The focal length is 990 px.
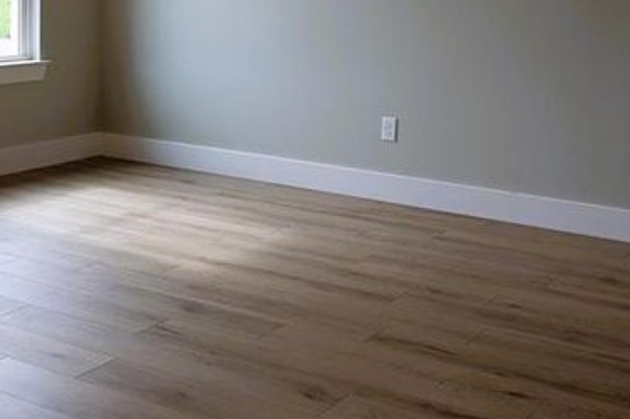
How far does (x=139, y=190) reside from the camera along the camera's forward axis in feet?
16.7

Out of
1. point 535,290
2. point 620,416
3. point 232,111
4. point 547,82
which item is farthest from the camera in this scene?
point 232,111

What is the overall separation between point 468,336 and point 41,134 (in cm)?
314

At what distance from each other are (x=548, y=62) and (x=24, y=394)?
2888 mm

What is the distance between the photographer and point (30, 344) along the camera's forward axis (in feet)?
9.87

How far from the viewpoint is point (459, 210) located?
4.91 meters

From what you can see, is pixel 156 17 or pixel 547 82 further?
pixel 156 17

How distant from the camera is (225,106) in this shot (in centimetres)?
550

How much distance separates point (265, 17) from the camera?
528 centimetres

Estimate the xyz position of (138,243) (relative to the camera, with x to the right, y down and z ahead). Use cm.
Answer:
(-74, 14, 412)

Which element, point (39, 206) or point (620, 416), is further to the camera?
point (39, 206)

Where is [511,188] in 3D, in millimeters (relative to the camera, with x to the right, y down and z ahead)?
(926, -106, 4776)

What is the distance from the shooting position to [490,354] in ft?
10.4

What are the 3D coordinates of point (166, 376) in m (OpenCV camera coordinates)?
(-0.42, 0.47, 2.84)

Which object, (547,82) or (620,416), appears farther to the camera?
(547,82)

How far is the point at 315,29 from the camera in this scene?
5137 mm

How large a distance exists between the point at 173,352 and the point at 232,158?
2630 mm

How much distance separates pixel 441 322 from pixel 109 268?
1.26 meters

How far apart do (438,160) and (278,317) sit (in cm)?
183

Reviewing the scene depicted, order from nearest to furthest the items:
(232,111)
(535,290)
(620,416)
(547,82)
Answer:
(620,416) → (535,290) → (547,82) → (232,111)

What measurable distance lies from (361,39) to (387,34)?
15cm

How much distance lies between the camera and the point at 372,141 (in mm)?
5099

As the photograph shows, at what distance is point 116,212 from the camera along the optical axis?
15.2 feet
